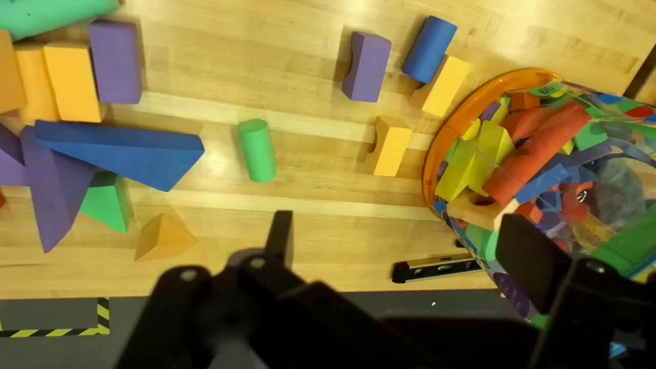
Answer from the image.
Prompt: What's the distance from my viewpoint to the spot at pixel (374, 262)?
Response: Roughly 69.8 cm.

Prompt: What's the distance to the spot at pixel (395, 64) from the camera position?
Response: Roughly 49.9 cm.

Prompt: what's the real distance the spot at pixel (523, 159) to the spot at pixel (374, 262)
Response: Roughly 32.2 cm.

